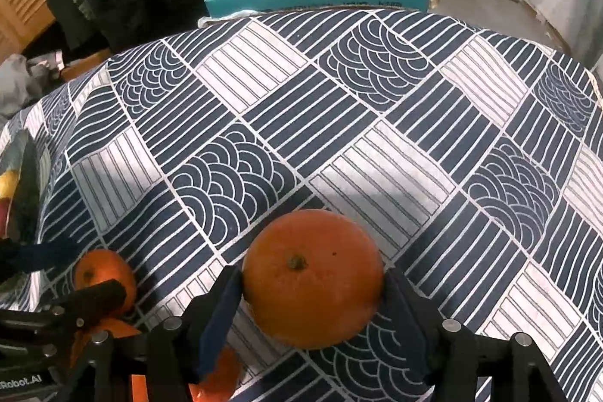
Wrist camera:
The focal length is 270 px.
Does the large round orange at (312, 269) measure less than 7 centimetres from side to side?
yes
